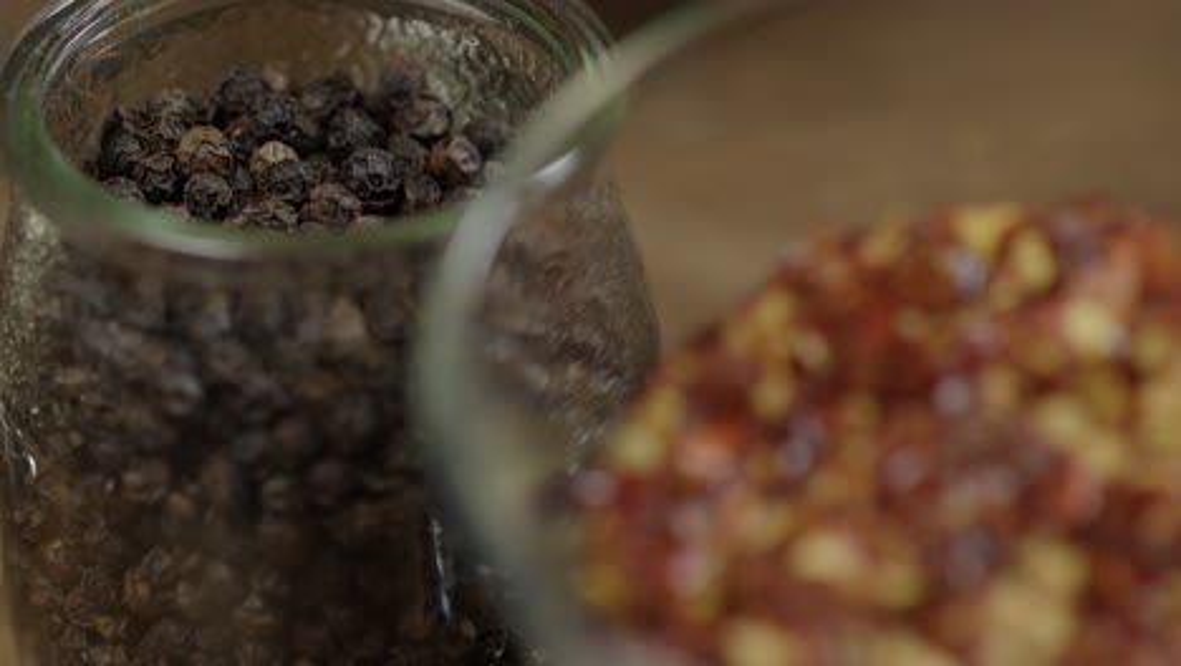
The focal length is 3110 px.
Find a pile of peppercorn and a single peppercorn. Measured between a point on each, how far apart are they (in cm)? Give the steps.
Pile of peppercorn: pixel (299, 150), depth: about 25.6 cm
Single peppercorn: pixel (266, 215), depth: about 24.6 cm
Gap in the image plane: about 0.6 cm
Depth gap = 25.6 - 24.6 = 1.0 cm
Distance = sqrt(gap in the image plane^2 + depth gap^2) = sqrt(0.6^2 + 1.0^2) = 1.2 cm
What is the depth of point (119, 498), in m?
0.24
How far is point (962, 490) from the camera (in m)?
0.20
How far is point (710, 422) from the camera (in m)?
0.21
